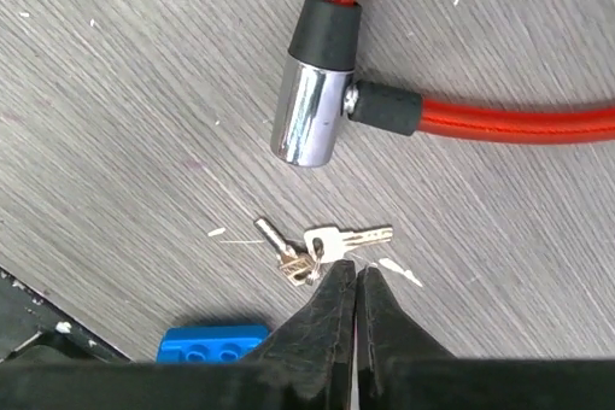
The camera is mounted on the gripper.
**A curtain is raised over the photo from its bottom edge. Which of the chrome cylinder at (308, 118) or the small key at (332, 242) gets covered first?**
the small key

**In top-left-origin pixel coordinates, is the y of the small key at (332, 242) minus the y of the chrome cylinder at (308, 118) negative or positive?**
positive

